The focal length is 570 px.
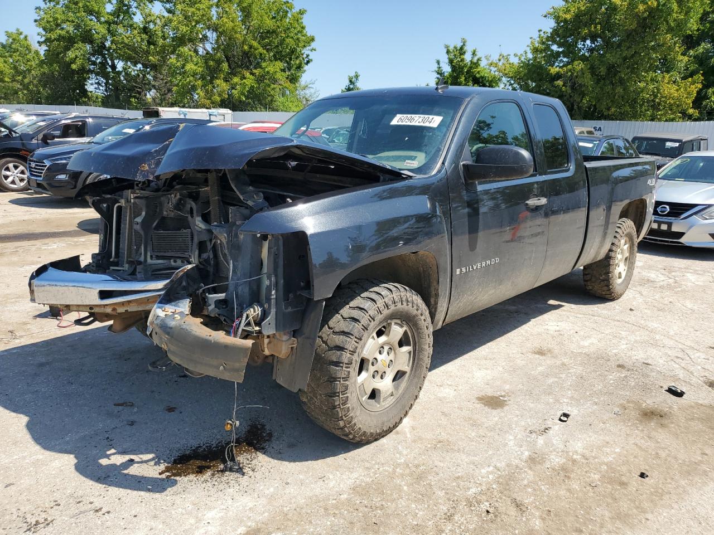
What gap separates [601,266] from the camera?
6.00 meters

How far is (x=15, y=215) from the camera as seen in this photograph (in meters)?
11.2

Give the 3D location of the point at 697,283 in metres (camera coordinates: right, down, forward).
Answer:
(4.40, 0.21, 7.35)

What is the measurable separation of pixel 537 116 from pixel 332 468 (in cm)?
319

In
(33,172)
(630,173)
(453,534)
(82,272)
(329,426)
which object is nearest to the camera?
(453,534)

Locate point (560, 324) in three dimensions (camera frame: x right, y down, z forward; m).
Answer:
(2.00, 0.56, 5.59)

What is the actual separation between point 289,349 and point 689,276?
6.91m

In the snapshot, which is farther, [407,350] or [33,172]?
[33,172]

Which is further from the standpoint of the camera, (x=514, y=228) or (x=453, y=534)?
(x=514, y=228)

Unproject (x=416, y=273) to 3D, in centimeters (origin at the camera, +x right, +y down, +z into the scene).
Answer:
(37, 4, 358)

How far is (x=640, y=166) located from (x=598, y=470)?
13.2 ft

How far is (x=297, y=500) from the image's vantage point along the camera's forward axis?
9.25 feet

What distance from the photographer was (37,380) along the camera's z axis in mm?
4027

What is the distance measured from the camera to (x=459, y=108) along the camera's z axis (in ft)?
12.7

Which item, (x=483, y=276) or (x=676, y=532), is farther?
(x=483, y=276)

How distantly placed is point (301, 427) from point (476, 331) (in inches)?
92.0

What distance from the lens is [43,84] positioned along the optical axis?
48.6 meters

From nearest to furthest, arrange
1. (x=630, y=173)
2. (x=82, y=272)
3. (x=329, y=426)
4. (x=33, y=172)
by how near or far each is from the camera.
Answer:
(x=329, y=426) → (x=82, y=272) → (x=630, y=173) → (x=33, y=172)

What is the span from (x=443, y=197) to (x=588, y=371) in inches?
81.2

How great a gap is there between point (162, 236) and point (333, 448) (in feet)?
5.91

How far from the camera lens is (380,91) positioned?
435 centimetres

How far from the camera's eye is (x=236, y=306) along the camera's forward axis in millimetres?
2871
